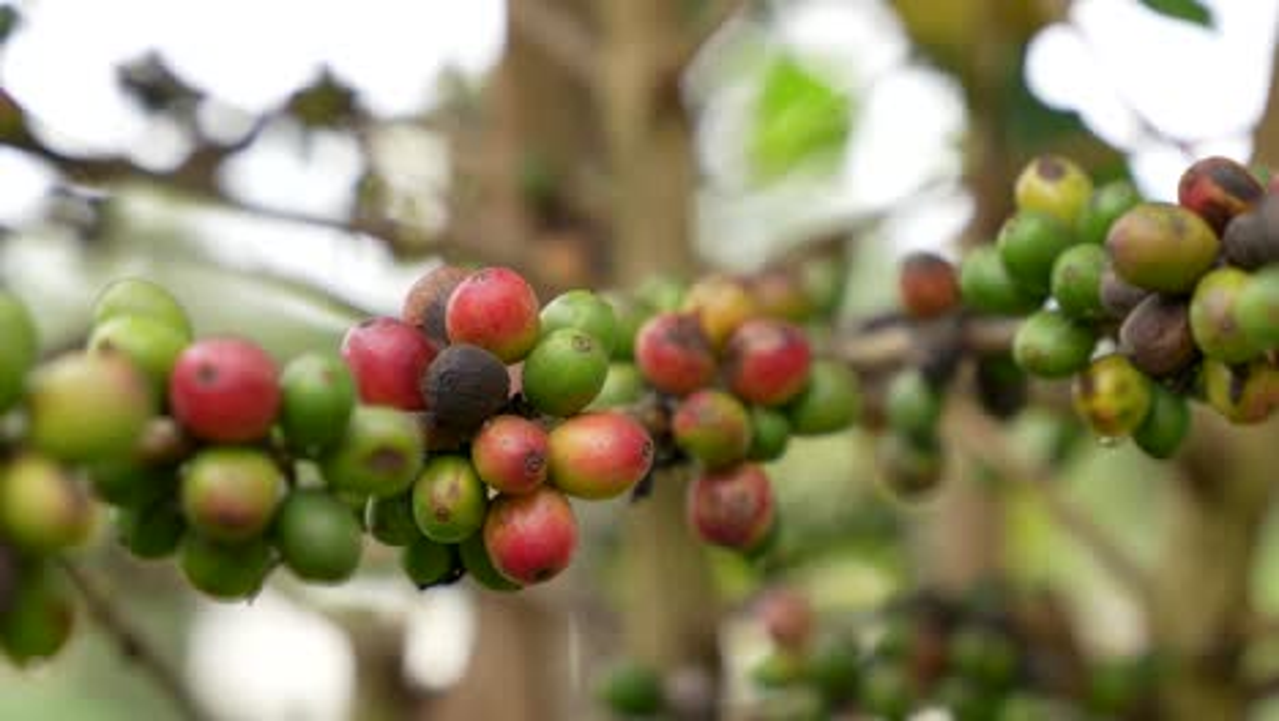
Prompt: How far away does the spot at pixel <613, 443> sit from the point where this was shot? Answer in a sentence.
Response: The depth of the spot at pixel <613, 443> is 0.350 metres.

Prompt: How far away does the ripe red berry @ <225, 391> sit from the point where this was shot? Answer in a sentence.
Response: The depth of the ripe red berry @ <225, 391> is 0.310 metres.

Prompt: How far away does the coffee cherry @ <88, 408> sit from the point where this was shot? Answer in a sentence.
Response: The depth of the coffee cherry @ <88, 408> is 0.295 metres.

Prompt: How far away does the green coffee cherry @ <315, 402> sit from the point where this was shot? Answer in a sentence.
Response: The depth of the green coffee cherry @ <315, 402> is 0.318 metres.

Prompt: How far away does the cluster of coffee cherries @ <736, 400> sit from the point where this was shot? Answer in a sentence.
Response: The depth of the cluster of coffee cherries @ <736, 400> is 0.412 metres.

